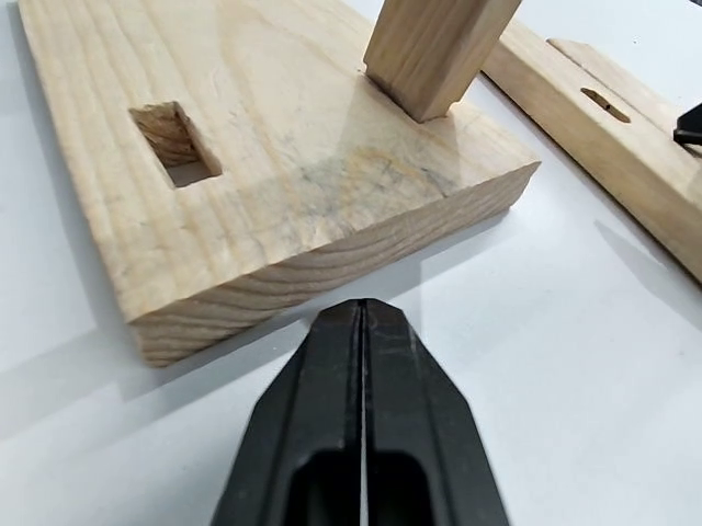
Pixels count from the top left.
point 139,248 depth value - 7 cm.
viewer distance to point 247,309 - 8 cm.
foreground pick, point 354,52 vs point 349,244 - Point 349,244.
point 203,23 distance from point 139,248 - 11 cm.
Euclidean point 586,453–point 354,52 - 16 cm.
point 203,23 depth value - 13 cm.
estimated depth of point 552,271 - 12 cm.
